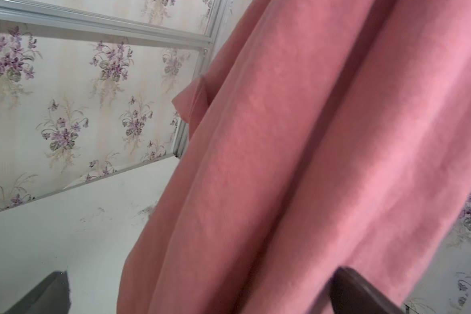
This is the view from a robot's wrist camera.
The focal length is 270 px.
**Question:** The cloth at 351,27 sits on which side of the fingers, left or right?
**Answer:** right

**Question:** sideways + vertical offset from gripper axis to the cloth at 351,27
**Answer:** right by 4.4 centimeters, up by 7.7 centimeters

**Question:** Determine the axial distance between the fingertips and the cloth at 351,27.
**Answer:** 2.0 centimeters

